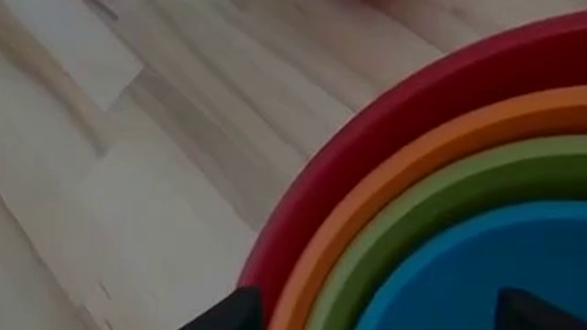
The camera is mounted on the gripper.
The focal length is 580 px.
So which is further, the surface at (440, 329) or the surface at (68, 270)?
the surface at (68, 270)

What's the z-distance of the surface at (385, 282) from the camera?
212 millimeters

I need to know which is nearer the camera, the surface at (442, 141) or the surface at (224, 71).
the surface at (442, 141)

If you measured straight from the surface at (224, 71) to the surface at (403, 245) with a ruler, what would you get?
203 millimeters

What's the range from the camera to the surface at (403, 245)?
215 millimeters

